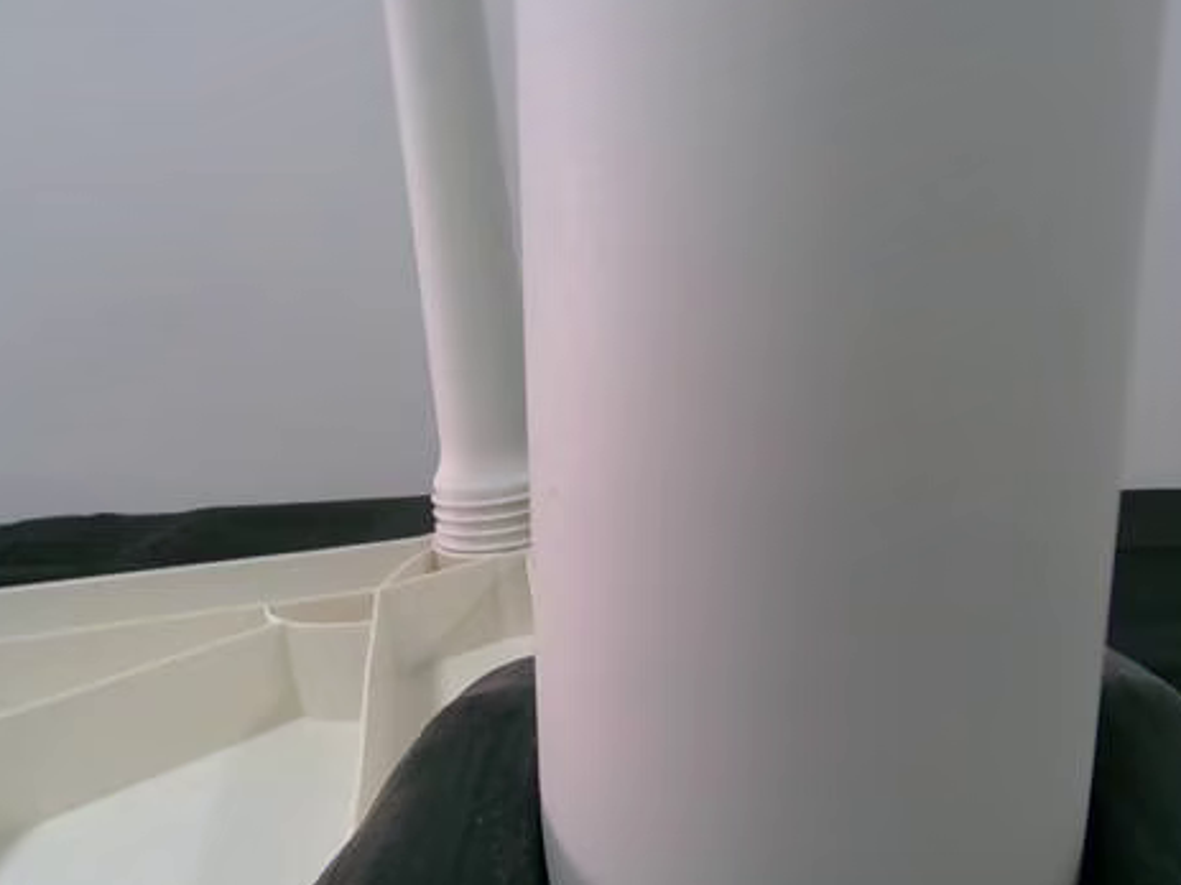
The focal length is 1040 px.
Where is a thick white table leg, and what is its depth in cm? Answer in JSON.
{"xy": [830, 212], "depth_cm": 5.4}
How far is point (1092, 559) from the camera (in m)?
0.06
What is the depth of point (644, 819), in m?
0.06
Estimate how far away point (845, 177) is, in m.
0.05
